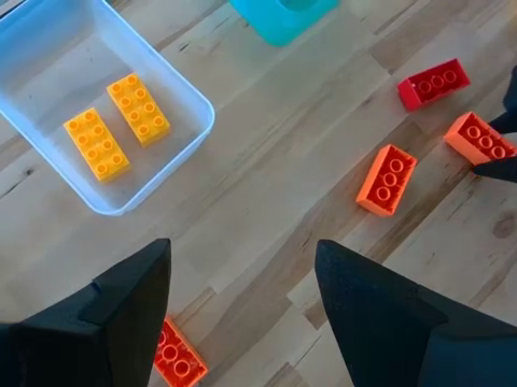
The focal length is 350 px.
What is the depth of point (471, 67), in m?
0.393
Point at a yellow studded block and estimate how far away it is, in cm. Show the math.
Pixel: (127, 91)
Opposite edges: (120, 79), (158, 139)
Apparent size = √((158 - 120)² + (139 - 79)²) = 71 px
Physical size ≈ 6.8 cm
Distance from the camera = focal length · physical size / apparent size = 350 · 6.8 / 71 = 33.5 cm
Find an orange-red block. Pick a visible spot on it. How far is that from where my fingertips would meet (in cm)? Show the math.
Where the fingertips would meet: pixel (249, 257), depth ≈ 11.0 cm
Orange-red block: pixel (180, 366), depth ≈ 29.4 cm
Ahead = object depth - fingertip depth = 29.4 - 11.0 = 18.4 cm
Right of the fingertips ≈ -4.1 cm
Down from the fingertips ≈ 12.4 cm
Distance = √(ahead² + right² + down²) = √(18.4² + (-4.1)² + 12.4²) = 22.6 cm
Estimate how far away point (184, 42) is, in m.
0.366
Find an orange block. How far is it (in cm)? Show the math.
Pixel: (381, 192)
Opposite edges: (370, 172), (404, 188)
Apparent size = √((404 - 370)² + (188 - 172)²) = 38 px
Physical size ≈ 3.7 cm
Distance from the camera = focal length · physical size / apparent size = 350 · 3.7 / 38 = 34.1 cm
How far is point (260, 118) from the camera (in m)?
0.360
